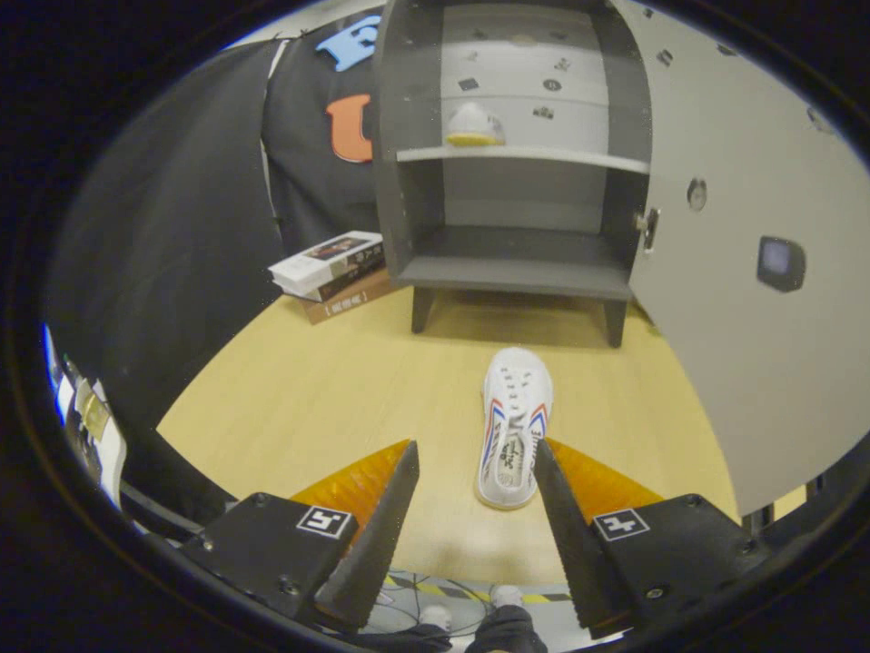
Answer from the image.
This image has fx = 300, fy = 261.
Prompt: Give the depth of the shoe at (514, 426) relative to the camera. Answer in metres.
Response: 0.296 m

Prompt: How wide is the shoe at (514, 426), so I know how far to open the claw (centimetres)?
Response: 6.6 cm

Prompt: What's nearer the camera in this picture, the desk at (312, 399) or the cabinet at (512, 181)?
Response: The desk

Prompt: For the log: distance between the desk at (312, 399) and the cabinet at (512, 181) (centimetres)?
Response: 59.7 cm

